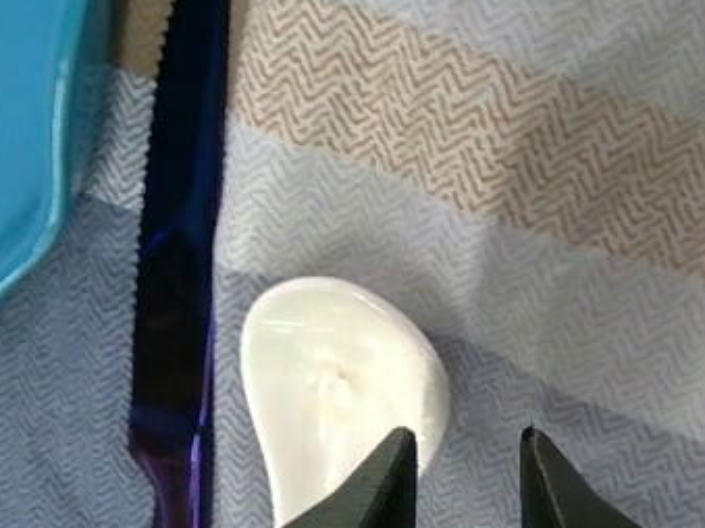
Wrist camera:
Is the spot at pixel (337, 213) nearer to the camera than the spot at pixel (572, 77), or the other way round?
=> The spot at pixel (572, 77)
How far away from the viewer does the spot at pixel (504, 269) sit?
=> 0.150m
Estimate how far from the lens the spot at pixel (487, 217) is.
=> 0.149m
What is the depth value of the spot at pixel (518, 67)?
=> 0.142m
